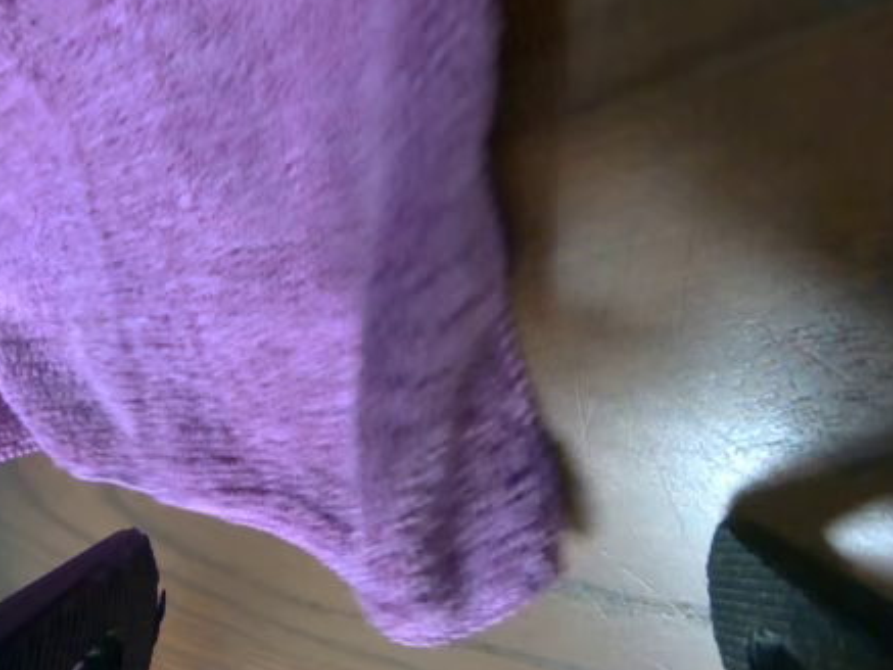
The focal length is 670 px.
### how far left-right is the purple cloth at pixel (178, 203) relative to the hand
Left: 0.050 meters.

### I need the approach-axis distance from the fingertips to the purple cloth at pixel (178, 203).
About 0.064 meters.

